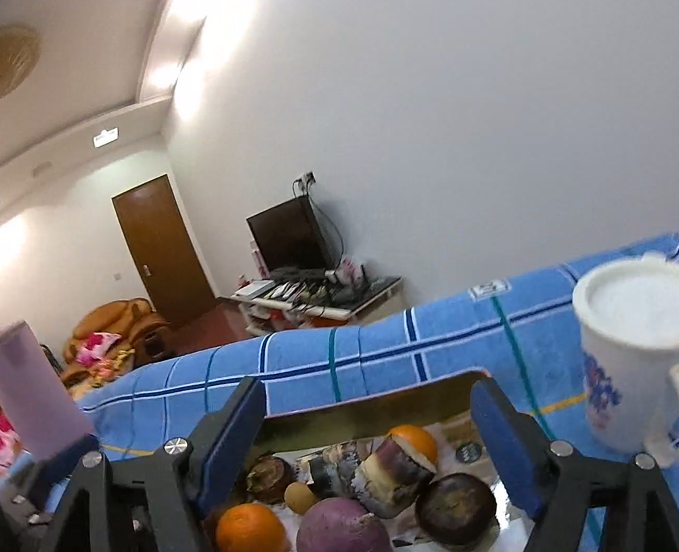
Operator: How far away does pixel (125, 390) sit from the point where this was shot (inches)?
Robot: 14.9 in
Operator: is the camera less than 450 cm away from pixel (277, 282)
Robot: yes
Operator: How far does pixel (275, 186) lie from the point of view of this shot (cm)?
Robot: 213.8 cm
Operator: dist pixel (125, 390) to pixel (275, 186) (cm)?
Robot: 193.0 cm
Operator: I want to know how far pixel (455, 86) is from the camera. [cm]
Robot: 96.2 cm
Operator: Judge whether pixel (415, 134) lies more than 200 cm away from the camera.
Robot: no
